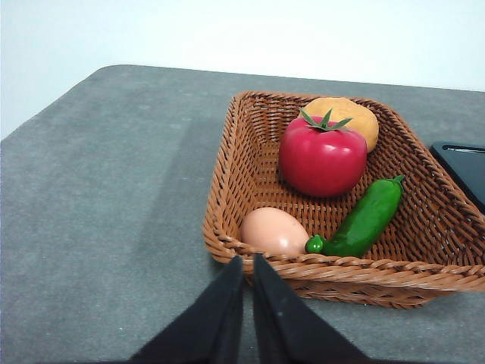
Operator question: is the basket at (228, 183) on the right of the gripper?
No.

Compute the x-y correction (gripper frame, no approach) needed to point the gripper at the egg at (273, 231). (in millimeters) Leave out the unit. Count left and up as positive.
(-17, -46)

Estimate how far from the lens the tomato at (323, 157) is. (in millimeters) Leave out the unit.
294

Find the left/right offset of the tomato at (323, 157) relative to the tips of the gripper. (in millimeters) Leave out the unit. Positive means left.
-63

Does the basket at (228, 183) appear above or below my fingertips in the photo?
Above.

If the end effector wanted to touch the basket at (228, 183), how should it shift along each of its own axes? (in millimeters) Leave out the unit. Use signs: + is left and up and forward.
(16, -22, 143)

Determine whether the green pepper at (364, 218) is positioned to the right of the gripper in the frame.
Yes.

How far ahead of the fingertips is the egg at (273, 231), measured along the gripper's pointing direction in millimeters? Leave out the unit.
108

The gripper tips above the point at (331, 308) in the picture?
Yes.

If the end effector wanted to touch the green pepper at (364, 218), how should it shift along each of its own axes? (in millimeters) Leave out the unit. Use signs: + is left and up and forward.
(-91, -52, 143)

